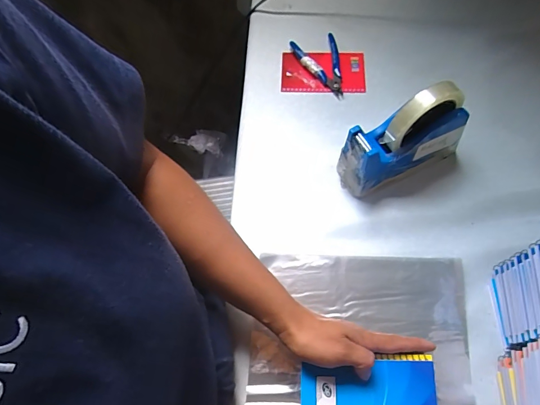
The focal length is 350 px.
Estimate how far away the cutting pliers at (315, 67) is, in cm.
54.6
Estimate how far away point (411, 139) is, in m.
0.413
